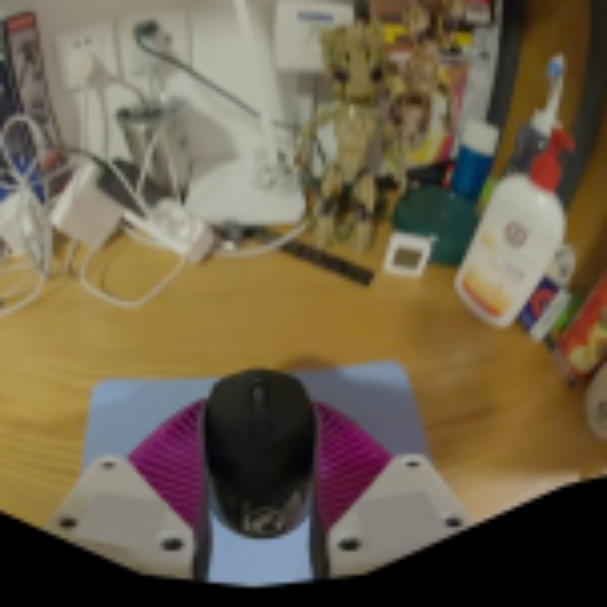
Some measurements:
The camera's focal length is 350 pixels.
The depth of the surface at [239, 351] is 29.9 cm.
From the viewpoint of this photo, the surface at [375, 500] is 8.8 cm away.
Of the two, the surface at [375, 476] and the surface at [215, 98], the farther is the surface at [215, 98].
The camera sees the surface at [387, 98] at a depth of 35.1 cm.
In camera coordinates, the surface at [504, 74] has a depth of 36.5 cm.
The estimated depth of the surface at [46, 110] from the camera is 32.5 cm.
